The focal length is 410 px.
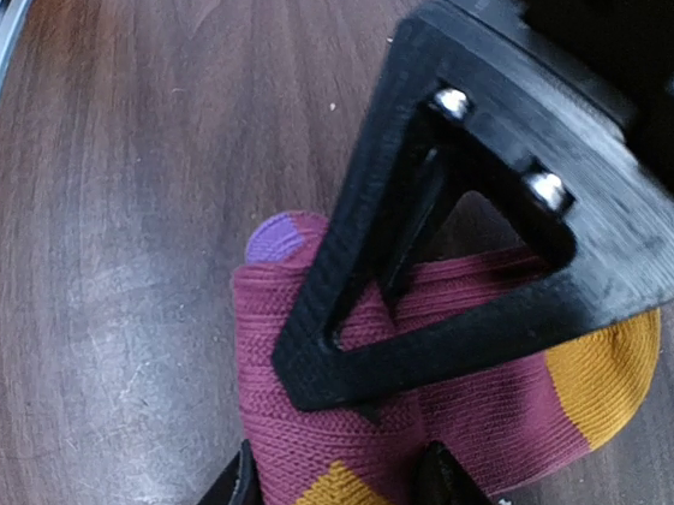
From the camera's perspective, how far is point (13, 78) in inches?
4.70

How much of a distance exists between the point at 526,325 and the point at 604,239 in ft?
0.05

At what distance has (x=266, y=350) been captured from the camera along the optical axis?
0.09m

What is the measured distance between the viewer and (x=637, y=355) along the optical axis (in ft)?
0.36

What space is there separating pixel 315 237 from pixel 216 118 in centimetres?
6.6

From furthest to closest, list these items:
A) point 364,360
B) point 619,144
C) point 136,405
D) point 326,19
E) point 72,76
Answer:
point 326,19 → point 72,76 → point 136,405 → point 364,360 → point 619,144

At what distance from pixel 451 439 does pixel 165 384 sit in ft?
0.26

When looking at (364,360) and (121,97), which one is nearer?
(364,360)

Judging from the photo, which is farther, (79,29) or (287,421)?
(79,29)

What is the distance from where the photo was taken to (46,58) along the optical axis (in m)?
0.12

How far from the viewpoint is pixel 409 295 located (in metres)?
0.11

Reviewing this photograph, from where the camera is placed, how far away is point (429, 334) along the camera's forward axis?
0.210 feet

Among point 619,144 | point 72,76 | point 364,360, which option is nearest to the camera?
point 619,144

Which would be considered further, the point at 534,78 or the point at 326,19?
the point at 326,19

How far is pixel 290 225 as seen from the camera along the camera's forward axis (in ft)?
0.31

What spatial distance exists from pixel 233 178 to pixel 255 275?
0.05m

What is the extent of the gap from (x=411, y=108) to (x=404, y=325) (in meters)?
0.07

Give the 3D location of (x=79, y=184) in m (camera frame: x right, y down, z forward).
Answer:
(-0.083, -0.021, 0.112)

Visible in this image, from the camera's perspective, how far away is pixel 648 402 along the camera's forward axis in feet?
0.40

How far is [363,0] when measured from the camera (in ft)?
0.54

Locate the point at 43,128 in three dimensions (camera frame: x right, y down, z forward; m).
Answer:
(-0.105, -0.044, 0.115)

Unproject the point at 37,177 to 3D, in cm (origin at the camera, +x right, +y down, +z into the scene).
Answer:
(-10.0, -2.5, 10.9)

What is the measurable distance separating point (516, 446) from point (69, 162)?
0.17 m
